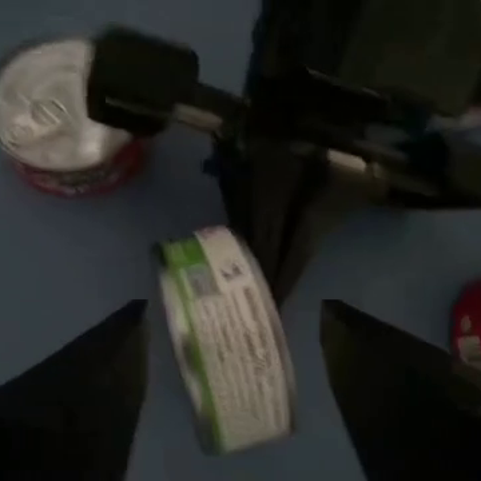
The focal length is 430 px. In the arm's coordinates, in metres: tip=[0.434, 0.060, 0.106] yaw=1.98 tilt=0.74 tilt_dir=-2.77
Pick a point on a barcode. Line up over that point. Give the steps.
Barcode: at (198, 273)
Spot straight below the gripper: (208, 363)
Error right in the image ≈ -0.009 m
Error up in the image ≈ 0.016 m
Image right, in the arm's axes = (cos(yaw), sin(yaw)) = (cos(1.98), sin(1.98)) = (-0.398, 0.917)
Image up, in the arm's axes = (-sin(yaw), cos(yaw)) = (-0.917, -0.398)
Move = error right × image right + error up × image up = -0.009 × (-0.398, 0.917) + 0.016 × (-0.917, -0.398) = (-0.011, -0.015) m
New position = tip + move = (0.434, 0.060) + (-0.011, -0.015) = (0.423, 0.045) m
Length of the move = √((-0.011)² + (-0.015)²) = 0.019 m
Lined up already (within 0.02 m)? 0.019 < 0.02, so yes
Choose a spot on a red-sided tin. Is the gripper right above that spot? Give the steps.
Red-sided tin: at (76, 155)
Spot straight below the gripper: (208, 363)
Error right in the image ≈ -0.067 m
Error up in the image ≈ 0.096 m
Image right, in the arm's axes = (cos(yaw), sin(yaw)) = (cos(1.98), sin(1.98)) = (-0.398, 0.917)
Image up, in the arm's axes = (-sin(yaw), cos(yaw)) = (-0.917, -0.398)
Move = error right × image right + error up × image up = -0.067 × (-0.398, 0.917) + 0.096 × (-0.917, -0.398) = (-0.061, -0.100) m
New position = tip + move = (0.434, 0.060) + (-0.061, -0.100) = (0.373, -0.040) m
Length of the move = √((-0.061)² + (-0.100)²) = 0.117 m
Lined up (within 0.02 m)? 0.117 ≥ 0.02, so no
